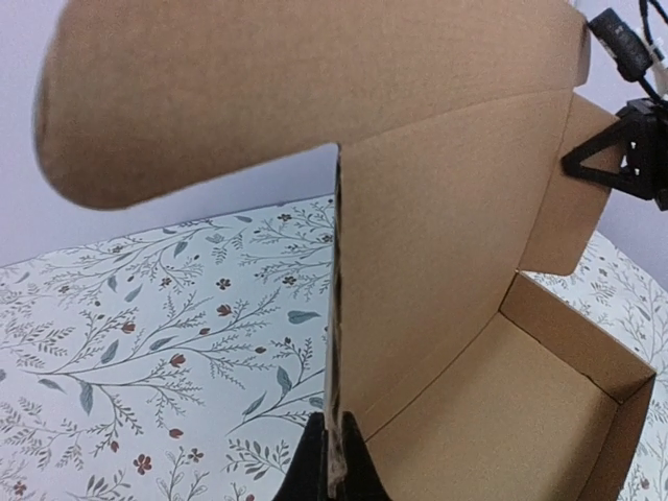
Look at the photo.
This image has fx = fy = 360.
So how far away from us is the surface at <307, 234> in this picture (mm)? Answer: about 463 millimetres
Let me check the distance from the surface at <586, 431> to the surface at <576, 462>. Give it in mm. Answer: about 34 millimetres
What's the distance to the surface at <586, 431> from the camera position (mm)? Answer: about 216 millimetres
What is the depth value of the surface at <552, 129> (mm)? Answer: about 203 millimetres
